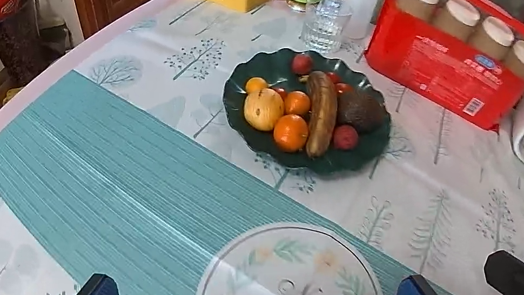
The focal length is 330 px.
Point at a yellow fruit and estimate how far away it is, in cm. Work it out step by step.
Pixel: (262, 106)
Endpoints: (251, 124), (274, 91)
Size in pixels = √((274 - 251)² + (124 - 91)²) = 40 px
True size ≈ 5.2 cm
Distance from the camera = focal length × true size / size in pixels = 330 × 5.2 / 40 = 42.9 cm
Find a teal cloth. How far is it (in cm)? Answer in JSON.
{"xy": [115, 194], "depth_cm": 37.6}
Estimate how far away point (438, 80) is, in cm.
48.4
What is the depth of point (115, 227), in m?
0.355
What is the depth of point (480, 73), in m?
0.423
